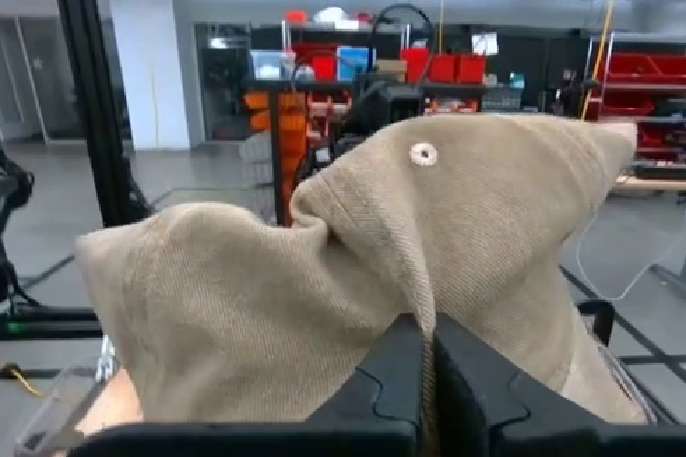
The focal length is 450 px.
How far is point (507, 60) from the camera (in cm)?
454.4
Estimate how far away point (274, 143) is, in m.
2.59
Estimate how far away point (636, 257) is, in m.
3.27
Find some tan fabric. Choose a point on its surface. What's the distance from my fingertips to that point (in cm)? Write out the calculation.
Where the fingertips would meet: pixel (420, 330), depth ≈ 10.9 cm
Tan fabric: pixel (245, 306), depth ≈ 10.8 cm
Ahead = object depth − fingertip depth = 10.8 − 10.9 = -0.1 cm
Right of the fingertips ≈ -4.2 cm
Down from the fingertips ≈ -0.6 cm
Distance = √(ahead² + right² + down²) = √((-0.1)² + (-4.2)² + (-0.6)²) = 4.2 cm
